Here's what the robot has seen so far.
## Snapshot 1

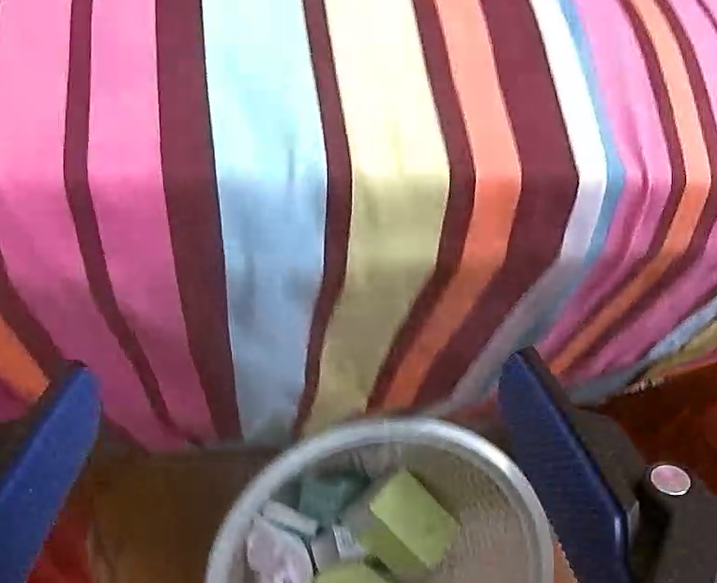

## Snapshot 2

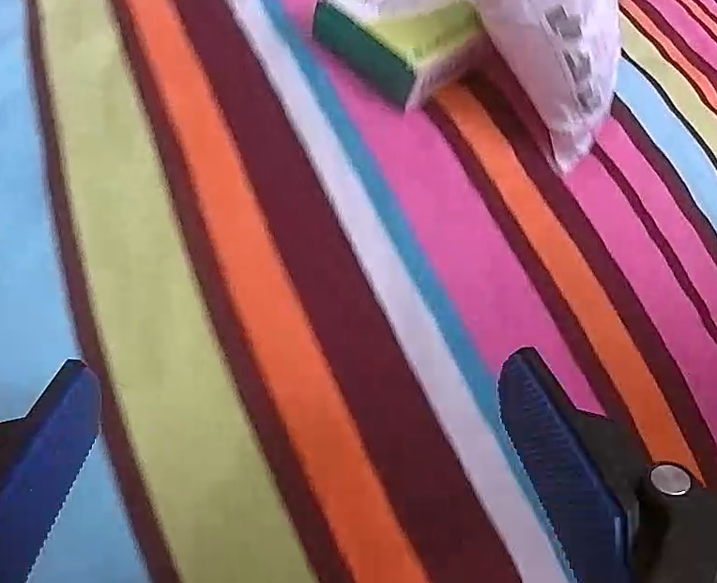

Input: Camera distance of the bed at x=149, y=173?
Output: About 16.9 centimeters from the camera.
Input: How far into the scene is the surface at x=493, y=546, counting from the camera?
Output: 14.1 centimeters or so.
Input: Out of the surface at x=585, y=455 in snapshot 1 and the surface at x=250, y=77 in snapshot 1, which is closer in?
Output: the surface at x=585, y=455 in snapshot 1
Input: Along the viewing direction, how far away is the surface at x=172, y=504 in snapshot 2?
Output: Close to 12.9 centimeters.
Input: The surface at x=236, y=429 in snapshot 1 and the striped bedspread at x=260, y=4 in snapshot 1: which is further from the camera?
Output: The surface at x=236, y=429 in snapshot 1 is more distant.
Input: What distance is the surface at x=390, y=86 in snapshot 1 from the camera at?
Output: Close to 16.5 centimeters.
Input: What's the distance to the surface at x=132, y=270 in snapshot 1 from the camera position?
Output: Roughly 15.9 centimeters from the viewpoint.
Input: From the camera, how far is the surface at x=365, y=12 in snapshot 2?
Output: Roughly 19.5 centimeters.
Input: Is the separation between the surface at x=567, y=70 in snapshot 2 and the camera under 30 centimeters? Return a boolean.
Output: true
